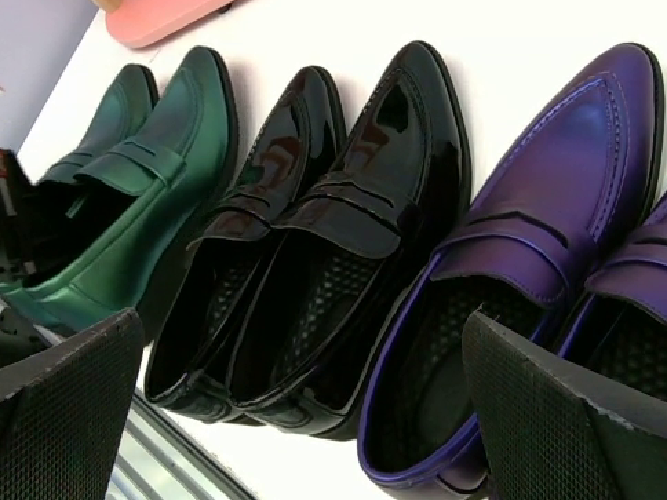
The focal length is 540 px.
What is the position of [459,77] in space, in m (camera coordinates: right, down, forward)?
(0.099, -0.135, 0.427)

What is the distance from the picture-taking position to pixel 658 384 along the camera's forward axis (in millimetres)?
274

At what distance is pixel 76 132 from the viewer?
0.698 meters

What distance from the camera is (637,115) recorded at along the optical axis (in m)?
0.306

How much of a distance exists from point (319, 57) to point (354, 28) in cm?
4.2

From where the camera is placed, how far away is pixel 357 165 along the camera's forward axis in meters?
0.372

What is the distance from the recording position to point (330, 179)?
0.363m

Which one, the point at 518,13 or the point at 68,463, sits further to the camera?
the point at 518,13

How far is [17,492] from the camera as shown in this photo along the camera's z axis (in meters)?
0.085

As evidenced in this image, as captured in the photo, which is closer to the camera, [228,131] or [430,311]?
[430,311]

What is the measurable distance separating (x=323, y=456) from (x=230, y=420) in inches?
2.82

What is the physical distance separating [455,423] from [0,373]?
0.822 ft

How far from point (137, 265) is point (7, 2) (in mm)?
526

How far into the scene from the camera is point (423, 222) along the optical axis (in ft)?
1.149

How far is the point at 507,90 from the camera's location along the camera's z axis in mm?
403

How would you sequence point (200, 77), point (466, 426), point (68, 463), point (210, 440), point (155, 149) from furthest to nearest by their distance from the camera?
point (200, 77) → point (155, 149) → point (210, 440) → point (466, 426) → point (68, 463)

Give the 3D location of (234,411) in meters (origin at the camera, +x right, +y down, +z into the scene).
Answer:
(-0.068, 0.112, 0.371)

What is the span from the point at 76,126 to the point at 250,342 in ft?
1.680

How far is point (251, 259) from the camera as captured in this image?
1.269ft

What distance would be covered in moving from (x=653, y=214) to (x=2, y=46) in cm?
81.0

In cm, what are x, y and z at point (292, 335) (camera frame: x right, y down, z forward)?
(-2.9, 5.9, 37.4)

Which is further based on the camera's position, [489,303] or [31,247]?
[31,247]

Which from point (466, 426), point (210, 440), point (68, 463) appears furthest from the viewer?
point (210, 440)
